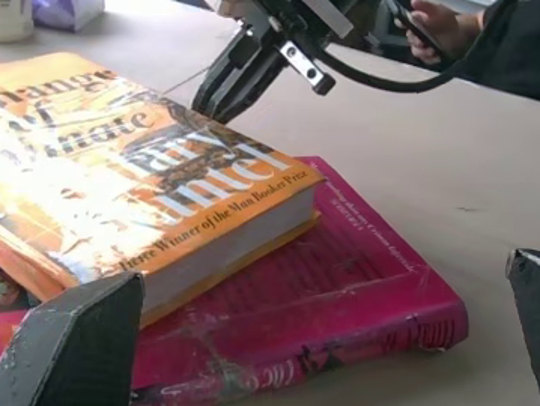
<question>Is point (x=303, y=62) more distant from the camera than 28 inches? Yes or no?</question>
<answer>no</answer>
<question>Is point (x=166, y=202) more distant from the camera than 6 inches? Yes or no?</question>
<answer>yes</answer>
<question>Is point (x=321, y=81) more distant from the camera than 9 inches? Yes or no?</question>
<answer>yes</answer>
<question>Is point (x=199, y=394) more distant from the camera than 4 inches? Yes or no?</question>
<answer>yes</answer>
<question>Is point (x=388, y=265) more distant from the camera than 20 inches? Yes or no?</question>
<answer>no</answer>
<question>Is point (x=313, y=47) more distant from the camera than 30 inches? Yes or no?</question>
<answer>no</answer>
